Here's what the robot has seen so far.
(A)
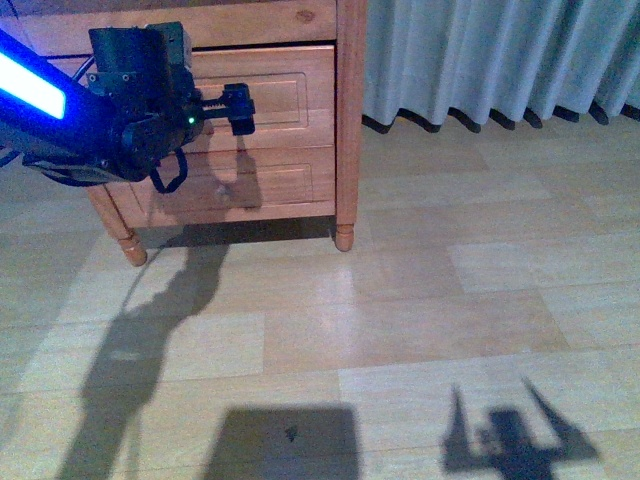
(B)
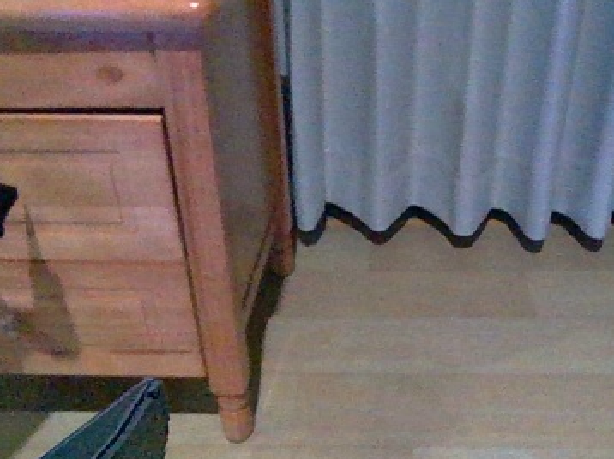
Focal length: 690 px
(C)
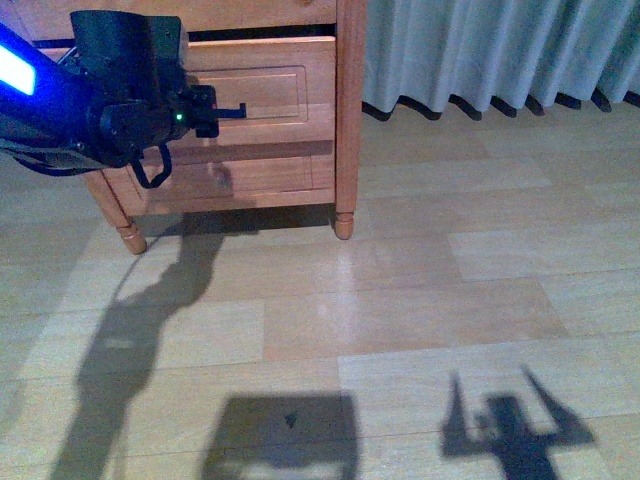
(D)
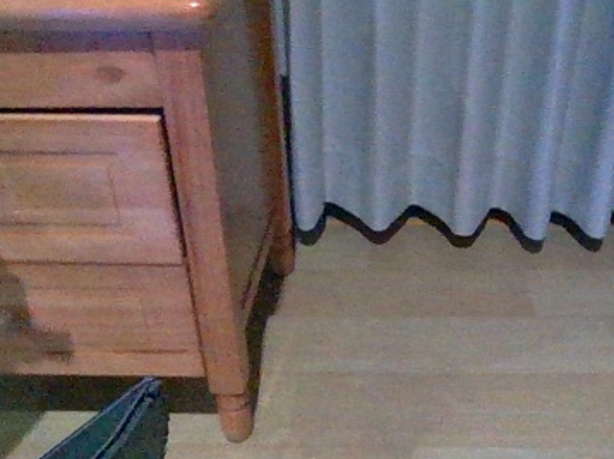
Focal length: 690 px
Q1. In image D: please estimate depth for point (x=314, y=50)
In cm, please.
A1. 103.4

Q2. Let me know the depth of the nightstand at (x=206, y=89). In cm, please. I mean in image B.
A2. 58.0

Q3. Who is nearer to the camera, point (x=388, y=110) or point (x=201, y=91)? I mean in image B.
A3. point (x=201, y=91)

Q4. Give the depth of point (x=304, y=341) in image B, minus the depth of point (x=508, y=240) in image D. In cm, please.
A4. -22.1

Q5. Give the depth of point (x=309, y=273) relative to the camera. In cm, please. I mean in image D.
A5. 113.8

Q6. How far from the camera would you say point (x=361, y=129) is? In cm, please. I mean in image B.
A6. 111.6

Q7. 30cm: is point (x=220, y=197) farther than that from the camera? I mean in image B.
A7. yes

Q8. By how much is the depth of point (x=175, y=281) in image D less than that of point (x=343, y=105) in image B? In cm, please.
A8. 42.7

